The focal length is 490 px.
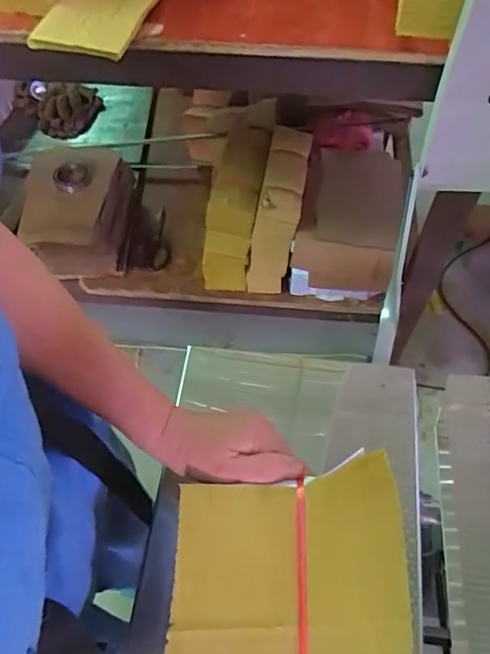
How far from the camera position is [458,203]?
0.805 meters

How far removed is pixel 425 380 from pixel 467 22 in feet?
3.496

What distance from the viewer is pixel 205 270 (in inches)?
40.87

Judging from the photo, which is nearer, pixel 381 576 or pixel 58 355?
pixel 381 576

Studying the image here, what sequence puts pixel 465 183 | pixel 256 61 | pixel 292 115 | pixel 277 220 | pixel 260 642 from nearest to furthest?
pixel 260 642 → pixel 465 183 → pixel 256 61 → pixel 277 220 → pixel 292 115

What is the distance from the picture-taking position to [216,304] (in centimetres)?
107.8

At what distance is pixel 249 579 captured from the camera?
1.029ft

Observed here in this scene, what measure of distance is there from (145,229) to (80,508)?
0.913 metres

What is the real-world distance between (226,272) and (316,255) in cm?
20.0

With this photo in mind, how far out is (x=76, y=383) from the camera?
374 millimetres

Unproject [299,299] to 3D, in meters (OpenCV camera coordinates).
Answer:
(0.117, -0.055, 1.050)

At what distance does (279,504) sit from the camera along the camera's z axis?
0.336 meters

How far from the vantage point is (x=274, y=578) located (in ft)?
1.031

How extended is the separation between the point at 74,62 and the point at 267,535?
64.7 centimetres

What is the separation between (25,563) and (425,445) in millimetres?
1239

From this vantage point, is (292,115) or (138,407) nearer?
(138,407)

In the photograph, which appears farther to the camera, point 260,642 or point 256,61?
point 256,61

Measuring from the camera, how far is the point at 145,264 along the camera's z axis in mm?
1127

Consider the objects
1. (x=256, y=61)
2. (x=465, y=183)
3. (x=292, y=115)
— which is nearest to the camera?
(x=465, y=183)

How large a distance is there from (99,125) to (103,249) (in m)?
0.513

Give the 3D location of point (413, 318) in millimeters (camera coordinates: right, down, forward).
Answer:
(373, -14, 1067)

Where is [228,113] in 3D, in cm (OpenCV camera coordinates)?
(-3.7, -48.6, 117.1)

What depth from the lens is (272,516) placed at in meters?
0.332
